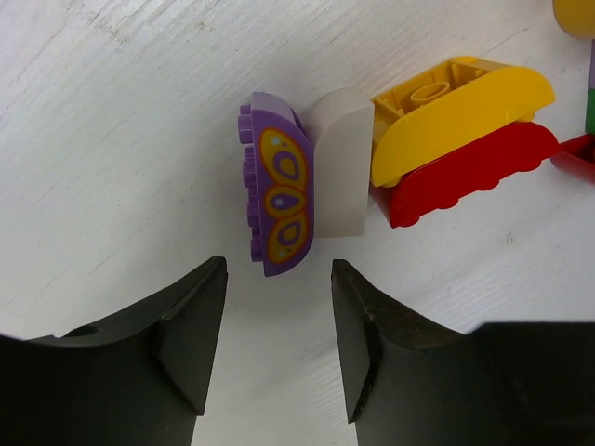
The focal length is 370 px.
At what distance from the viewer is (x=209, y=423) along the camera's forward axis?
0.765 feet

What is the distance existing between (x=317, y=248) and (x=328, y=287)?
2.5 cm

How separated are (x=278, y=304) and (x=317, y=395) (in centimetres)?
8.1

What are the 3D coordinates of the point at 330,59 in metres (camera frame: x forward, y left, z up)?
(0.133, -0.015, 0.061)

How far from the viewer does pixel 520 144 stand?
12.4 centimetres

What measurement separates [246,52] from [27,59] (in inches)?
2.97

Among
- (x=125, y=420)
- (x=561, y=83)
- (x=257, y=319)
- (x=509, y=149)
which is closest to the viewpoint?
(x=125, y=420)

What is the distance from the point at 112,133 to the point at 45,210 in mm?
48

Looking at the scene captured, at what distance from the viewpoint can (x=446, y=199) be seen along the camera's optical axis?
0.434 ft

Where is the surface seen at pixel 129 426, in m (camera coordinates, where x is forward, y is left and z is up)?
(0.070, 0.031, -0.039)

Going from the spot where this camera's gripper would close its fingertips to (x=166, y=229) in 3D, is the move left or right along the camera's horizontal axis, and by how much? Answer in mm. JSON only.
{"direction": "left", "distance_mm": 50}

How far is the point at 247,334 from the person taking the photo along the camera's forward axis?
19.7 centimetres

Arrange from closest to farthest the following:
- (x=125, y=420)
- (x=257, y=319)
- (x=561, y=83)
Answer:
(x=125, y=420)
(x=561, y=83)
(x=257, y=319)

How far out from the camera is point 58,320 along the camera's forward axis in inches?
7.15

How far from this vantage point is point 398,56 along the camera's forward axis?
13.5 centimetres

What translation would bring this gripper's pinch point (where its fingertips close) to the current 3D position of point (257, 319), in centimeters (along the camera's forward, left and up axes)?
(4.3, 1.2, -3.2)

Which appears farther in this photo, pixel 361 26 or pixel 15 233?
pixel 15 233

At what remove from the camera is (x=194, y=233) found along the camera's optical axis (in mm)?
164

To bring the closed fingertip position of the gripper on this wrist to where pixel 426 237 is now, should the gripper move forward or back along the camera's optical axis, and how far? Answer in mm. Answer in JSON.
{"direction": "forward", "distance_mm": 26}

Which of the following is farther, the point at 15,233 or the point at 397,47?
the point at 15,233

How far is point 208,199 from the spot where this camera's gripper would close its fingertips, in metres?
0.042

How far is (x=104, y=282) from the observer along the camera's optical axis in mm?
173

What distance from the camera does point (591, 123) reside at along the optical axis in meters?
0.152

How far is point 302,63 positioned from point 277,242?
0.217 feet

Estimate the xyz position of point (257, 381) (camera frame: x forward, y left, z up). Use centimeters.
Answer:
(21.7, 1.9, -9.2)

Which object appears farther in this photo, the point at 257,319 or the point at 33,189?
the point at 257,319

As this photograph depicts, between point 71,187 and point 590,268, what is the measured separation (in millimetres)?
261
